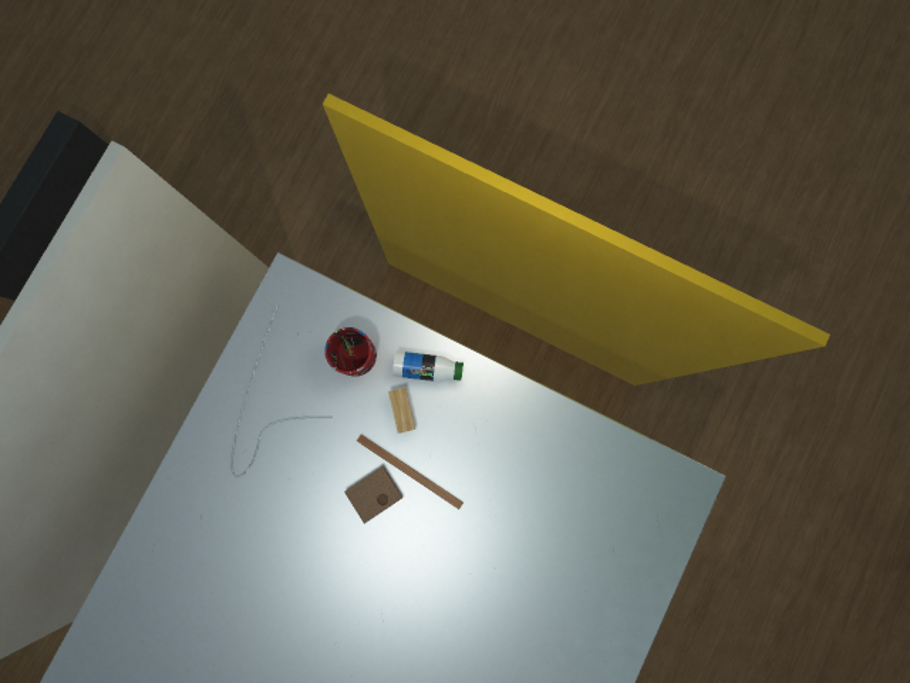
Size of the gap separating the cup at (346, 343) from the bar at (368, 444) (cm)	9 centimeters
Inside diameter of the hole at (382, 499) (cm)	2 centimeters
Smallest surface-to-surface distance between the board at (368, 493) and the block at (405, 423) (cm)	6 centimeters
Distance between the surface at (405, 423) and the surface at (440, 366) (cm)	11 centimeters
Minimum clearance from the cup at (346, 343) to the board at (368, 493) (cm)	15 centimeters
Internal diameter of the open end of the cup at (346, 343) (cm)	7 centimeters
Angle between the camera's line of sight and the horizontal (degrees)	83 deg
